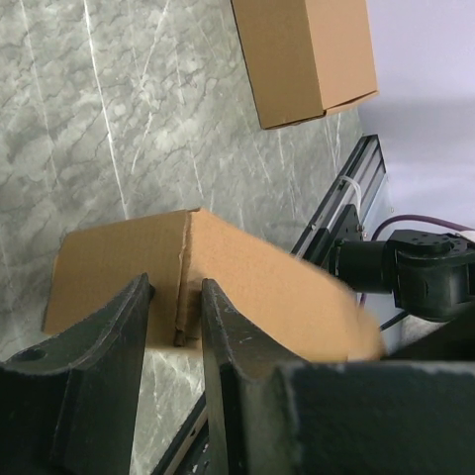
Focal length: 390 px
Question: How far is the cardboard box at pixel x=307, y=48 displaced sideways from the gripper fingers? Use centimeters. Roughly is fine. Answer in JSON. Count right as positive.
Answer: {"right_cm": 10}

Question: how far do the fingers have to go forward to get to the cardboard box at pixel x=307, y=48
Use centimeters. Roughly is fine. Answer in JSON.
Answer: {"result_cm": 24}

